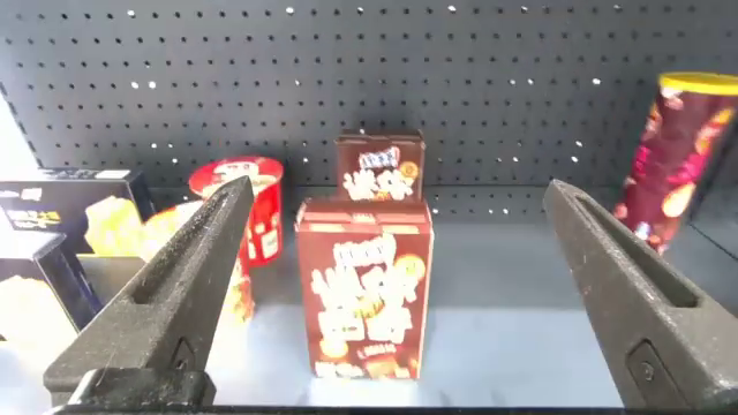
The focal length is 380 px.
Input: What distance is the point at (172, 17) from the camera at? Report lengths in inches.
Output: Approximately 15.8 in.
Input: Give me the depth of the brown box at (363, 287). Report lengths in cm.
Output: 26.8 cm.
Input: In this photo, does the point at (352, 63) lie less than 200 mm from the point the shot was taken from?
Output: No
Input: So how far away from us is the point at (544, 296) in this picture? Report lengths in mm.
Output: Maybe 406 mm.
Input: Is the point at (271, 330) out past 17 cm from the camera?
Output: Yes
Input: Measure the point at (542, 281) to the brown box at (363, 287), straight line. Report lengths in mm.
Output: 253 mm or so.
